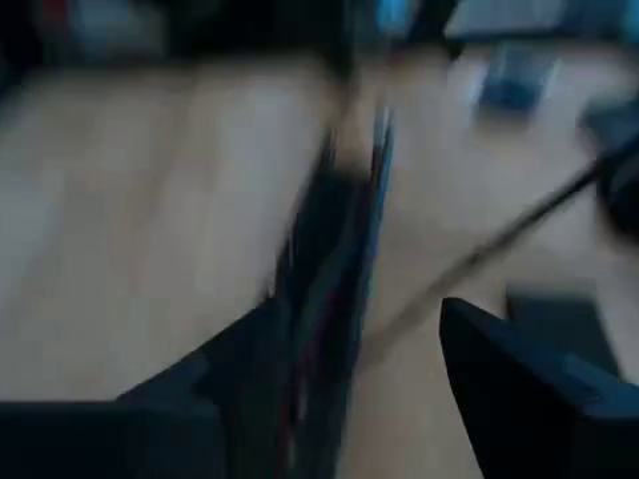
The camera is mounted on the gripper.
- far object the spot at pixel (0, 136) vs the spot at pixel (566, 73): the spot at pixel (566, 73)
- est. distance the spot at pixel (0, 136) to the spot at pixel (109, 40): 209 mm
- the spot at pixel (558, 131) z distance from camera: 413 mm
